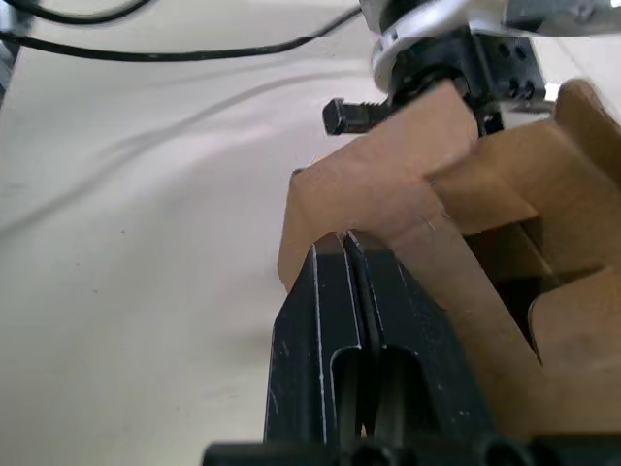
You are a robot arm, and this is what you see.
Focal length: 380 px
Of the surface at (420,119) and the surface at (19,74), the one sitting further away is the surface at (19,74).
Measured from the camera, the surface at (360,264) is 8.0 centimetres away.
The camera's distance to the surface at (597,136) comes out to 9.6 centimetres.
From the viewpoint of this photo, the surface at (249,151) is 20.8 centimetres away.
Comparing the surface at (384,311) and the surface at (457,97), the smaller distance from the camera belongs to the surface at (384,311).
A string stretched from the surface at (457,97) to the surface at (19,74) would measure 23.6 centimetres.
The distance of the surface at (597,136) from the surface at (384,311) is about 7.9 centimetres.
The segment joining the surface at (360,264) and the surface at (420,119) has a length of 5.0 centimetres.
